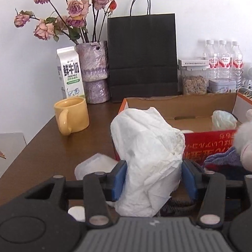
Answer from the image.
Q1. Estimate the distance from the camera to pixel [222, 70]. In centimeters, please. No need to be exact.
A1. 70cm

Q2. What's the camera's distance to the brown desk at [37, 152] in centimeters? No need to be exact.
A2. 44cm

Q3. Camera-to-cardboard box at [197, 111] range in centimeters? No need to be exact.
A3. 50cm

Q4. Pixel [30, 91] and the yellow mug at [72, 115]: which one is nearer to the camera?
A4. the yellow mug at [72, 115]

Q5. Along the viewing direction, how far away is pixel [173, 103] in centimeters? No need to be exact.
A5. 50cm

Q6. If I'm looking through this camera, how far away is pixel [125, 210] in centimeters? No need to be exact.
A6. 13cm

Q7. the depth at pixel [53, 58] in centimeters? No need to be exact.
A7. 78cm

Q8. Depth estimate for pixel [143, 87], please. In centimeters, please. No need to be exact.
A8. 70cm

